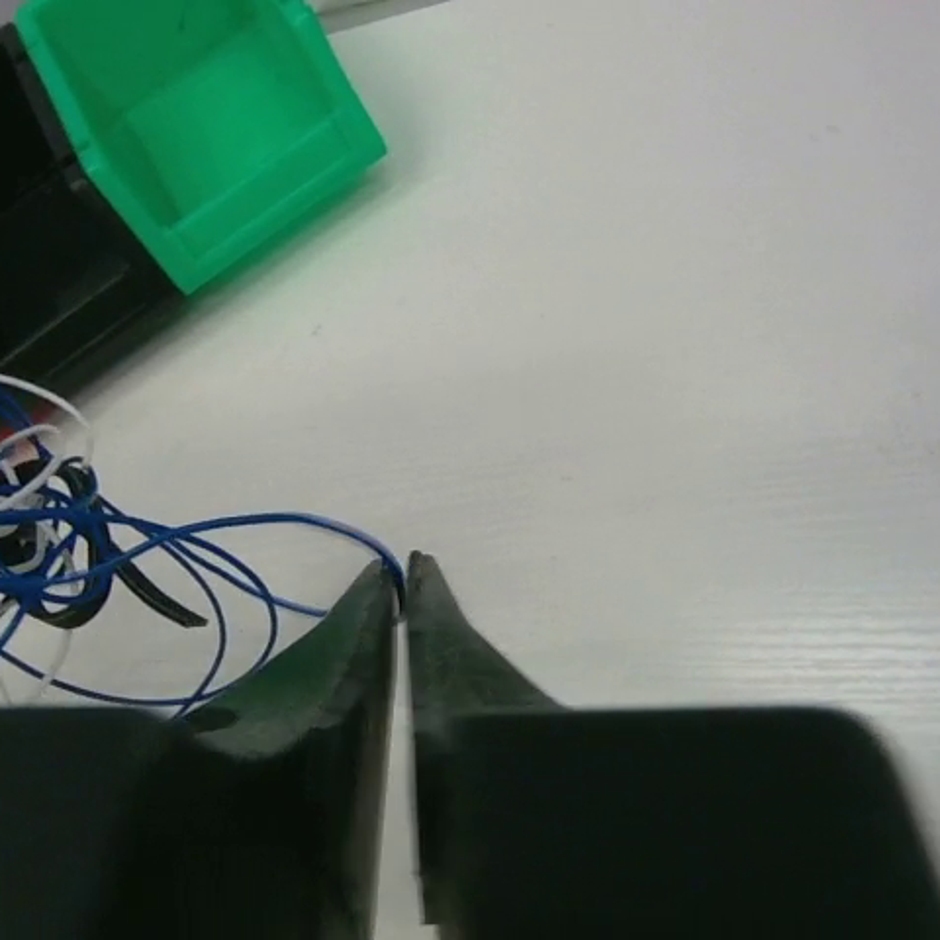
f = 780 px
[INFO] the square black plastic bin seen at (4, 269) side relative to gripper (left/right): left
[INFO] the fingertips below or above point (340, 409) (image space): below
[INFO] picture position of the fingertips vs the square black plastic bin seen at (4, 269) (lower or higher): lower
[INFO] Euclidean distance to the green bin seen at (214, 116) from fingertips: 38.6 cm
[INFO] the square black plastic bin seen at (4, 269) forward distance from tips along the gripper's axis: 30.8 cm
